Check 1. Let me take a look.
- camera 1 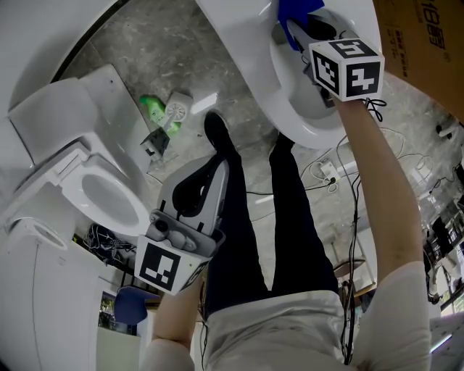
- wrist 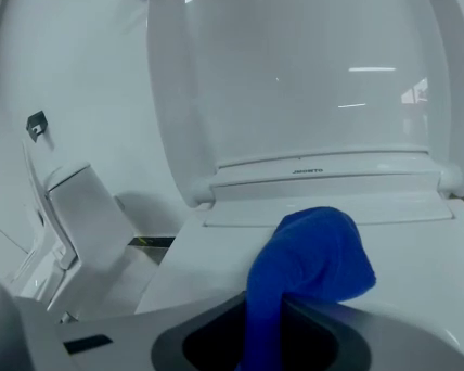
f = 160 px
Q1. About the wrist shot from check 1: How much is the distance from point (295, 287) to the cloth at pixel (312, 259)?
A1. 2.0 cm

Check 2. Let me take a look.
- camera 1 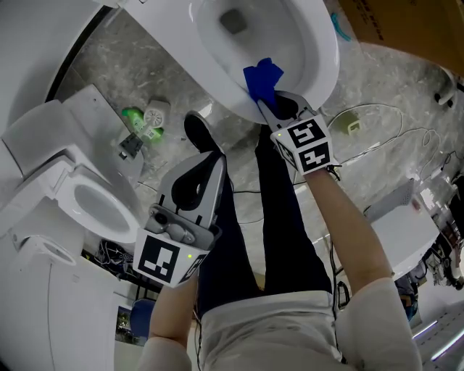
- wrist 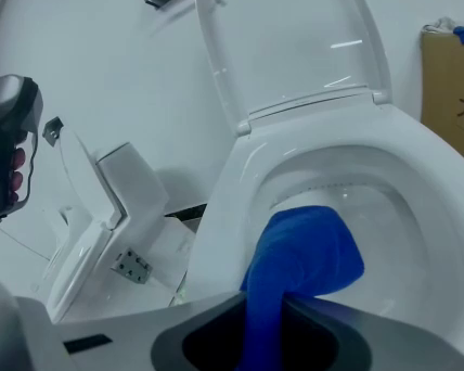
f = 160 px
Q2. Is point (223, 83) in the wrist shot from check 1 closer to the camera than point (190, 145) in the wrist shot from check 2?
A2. yes

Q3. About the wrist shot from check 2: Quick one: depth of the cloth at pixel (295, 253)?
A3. 9.4 cm

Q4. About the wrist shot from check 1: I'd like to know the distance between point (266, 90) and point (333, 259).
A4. 20.3 cm

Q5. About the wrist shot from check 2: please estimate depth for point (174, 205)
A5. 107.7 cm

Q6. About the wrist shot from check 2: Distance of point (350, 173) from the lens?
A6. 28.7 cm

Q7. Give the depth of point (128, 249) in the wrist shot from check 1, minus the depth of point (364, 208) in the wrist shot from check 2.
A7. 33.4 cm

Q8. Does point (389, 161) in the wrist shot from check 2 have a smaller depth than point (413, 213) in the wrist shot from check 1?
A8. no

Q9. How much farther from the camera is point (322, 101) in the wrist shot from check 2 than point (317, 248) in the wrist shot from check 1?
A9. 23.1 cm

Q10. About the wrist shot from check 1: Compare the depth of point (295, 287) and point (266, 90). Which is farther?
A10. point (266, 90)

